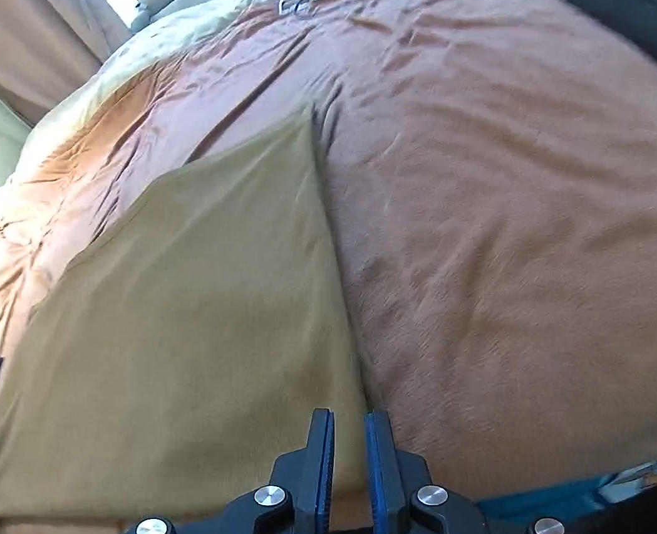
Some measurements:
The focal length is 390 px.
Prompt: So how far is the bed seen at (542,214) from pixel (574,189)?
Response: Best guess: 1.3 in.

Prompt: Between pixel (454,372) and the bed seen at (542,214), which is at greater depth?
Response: Farther: the bed seen at (542,214)

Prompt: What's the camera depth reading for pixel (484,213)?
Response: Depth: 9.0 in.

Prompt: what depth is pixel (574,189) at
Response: That's 8.5 in.

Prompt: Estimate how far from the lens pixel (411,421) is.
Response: I'd say 7.1 in.

